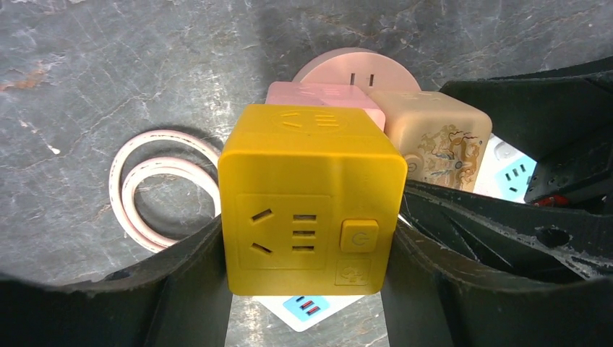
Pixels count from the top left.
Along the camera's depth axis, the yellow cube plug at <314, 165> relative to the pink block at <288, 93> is closer.
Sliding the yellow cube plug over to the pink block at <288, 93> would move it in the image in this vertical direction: up.
